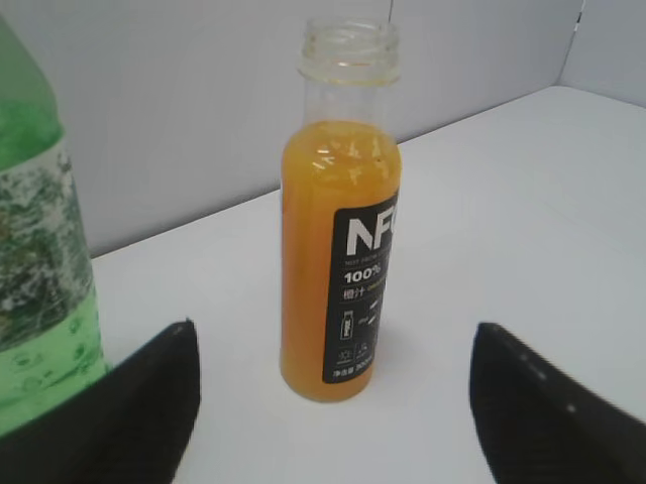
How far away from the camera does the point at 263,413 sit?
24.7cm

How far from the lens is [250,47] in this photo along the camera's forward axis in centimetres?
37.9

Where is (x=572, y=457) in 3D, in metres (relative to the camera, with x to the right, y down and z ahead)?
(0.036, 0.034, 0.073)

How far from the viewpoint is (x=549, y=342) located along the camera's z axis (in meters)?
0.314

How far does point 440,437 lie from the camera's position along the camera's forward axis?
9.76 inches

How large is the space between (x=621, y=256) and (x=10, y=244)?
16.74 inches

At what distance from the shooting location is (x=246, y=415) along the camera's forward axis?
244 millimetres

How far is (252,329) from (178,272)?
0.071 m

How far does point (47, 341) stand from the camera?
165 mm

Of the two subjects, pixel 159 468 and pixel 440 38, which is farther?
pixel 440 38

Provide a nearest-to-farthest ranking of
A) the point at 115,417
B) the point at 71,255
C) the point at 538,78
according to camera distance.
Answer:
the point at 115,417
the point at 71,255
the point at 538,78

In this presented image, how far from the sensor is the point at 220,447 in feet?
0.751

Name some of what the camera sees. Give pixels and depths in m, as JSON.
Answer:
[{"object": "green bottle", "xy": [40, 272], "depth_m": 0.150}]

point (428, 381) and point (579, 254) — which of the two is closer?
point (428, 381)

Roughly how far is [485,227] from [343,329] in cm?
23.4

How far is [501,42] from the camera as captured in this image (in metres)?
0.631

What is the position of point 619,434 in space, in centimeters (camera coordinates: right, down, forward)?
(4.3, 3.0, 7.3)

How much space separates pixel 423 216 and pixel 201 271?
19.6 centimetres
